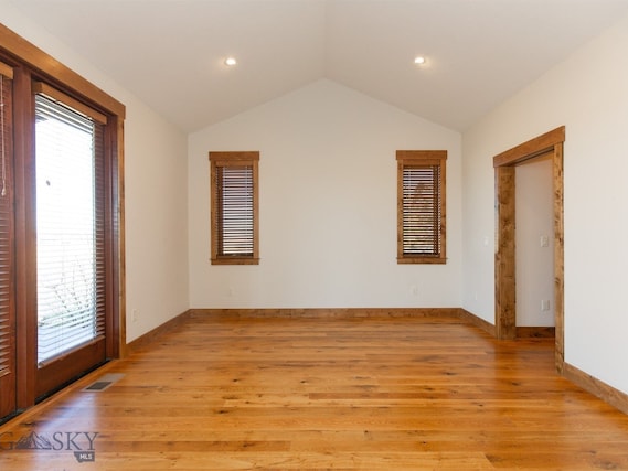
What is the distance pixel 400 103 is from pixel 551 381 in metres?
3.85

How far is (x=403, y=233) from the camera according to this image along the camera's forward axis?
215 inches

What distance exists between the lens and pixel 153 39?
319 cm

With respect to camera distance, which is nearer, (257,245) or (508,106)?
(508,106)

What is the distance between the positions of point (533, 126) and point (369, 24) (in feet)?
6.22

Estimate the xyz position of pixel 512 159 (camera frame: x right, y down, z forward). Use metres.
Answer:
(2.15, -0.82, 3.94)

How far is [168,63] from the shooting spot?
360 cm

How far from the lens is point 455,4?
294cm

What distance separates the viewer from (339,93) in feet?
18.0

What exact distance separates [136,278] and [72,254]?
34.0 inches

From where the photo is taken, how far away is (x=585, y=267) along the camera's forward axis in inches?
113

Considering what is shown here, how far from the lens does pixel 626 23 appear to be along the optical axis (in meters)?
2.45

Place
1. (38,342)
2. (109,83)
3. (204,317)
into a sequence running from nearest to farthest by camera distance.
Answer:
1. (38,342)
2. (109,83)
3. (204,317)

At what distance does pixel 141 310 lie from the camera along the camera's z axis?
159 inches

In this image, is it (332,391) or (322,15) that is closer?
(332,391)

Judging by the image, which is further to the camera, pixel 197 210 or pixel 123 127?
pixel 197 210

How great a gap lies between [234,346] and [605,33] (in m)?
4.25

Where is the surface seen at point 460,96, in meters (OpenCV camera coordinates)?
(1.76, -1.67, 4.38)

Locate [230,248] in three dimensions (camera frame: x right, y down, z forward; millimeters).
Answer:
(-1263, 200, 5537)

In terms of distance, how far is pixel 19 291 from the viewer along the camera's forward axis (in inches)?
97.3

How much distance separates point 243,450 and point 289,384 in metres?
0.93

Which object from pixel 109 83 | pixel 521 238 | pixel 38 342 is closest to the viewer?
pixel 38 342

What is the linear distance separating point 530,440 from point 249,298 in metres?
4.01
